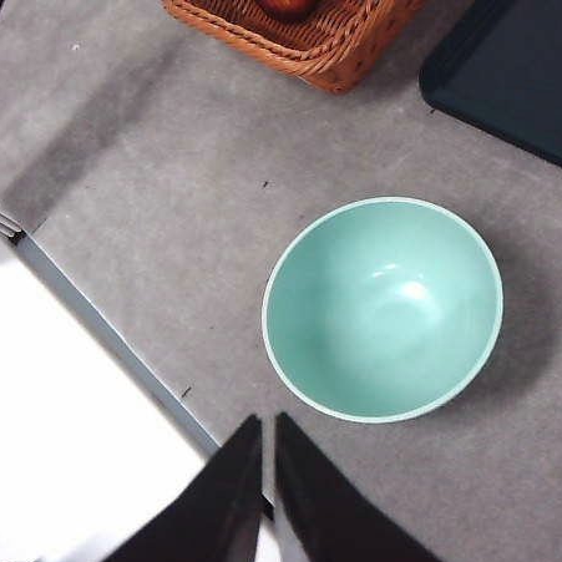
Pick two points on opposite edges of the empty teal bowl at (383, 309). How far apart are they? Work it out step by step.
Actual span: about 12.9 cm
Edges: (262, 310), (502, 310)
Span in pixels = 502 - 262 = 240 px
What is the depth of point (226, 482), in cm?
9.1
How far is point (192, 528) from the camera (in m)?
0.078
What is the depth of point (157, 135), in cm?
46.5
